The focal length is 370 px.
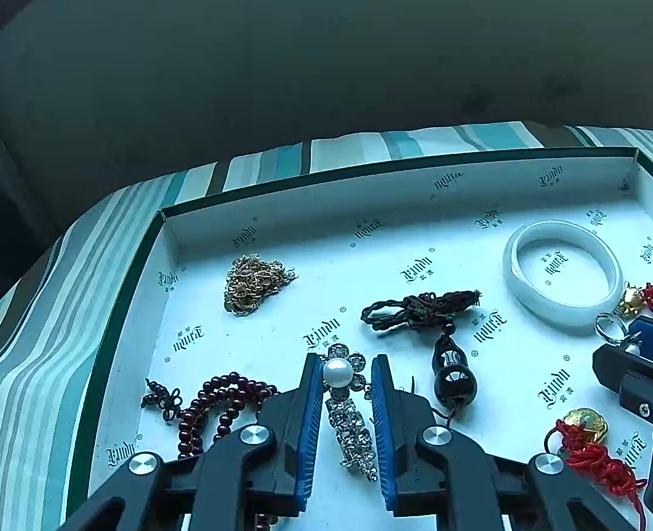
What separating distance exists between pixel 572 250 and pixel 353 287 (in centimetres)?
13.0

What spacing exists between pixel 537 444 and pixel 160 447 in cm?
16.5

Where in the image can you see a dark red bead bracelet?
[227,394]

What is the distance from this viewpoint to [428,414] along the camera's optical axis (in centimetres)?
8.5

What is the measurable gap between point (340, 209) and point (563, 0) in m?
0.572

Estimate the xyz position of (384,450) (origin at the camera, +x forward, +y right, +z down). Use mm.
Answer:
(76, 13, 43)

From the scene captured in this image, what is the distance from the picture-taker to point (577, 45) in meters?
0.434

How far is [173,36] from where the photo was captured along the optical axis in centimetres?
43.7

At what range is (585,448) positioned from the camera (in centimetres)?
9.8

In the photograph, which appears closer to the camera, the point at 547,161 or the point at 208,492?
the point at 208,492

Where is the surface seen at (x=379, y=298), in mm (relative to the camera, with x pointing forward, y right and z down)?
(180, 27, 16)

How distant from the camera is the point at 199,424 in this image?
144 millimetres

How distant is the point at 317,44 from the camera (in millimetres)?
469

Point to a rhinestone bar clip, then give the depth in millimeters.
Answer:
(351, 436), 127 millimeters

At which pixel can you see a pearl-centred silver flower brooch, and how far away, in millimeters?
[340,371], 123 millimeters

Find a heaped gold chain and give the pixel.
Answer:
(253, 282)

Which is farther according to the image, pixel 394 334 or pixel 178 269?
pixel 178 269

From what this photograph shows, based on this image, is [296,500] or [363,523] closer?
[296,500]

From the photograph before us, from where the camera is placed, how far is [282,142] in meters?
0.588

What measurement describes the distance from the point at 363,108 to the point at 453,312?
18.92 inches

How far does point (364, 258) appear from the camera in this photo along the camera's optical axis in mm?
201
